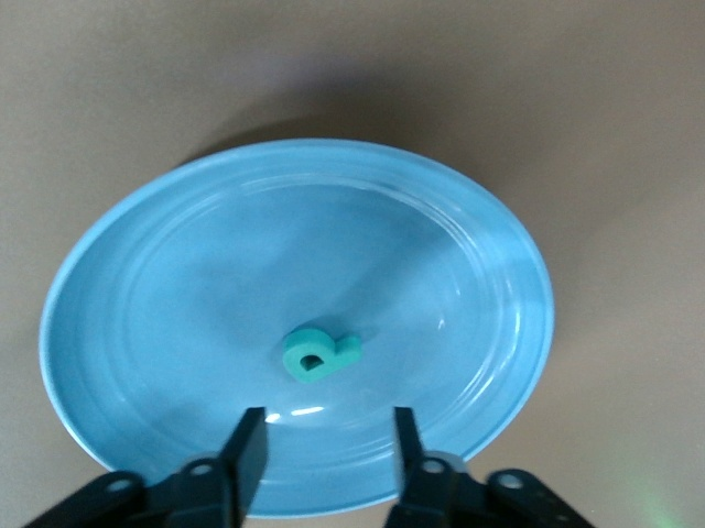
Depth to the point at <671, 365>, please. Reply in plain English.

Roughly 236 mm from the viewpoint.

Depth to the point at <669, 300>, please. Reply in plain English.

Roughly 210 mm from the viewpoint.

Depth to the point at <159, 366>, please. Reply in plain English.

Roughly 174 mm from the viewpoint.

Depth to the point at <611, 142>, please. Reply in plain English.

Roughly 162 mm from the viewpoint.

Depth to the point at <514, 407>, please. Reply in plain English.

Roughly 194 mm from the viewpoint.

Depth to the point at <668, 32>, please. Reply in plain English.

Roughly 144 mm from the viewpoint.

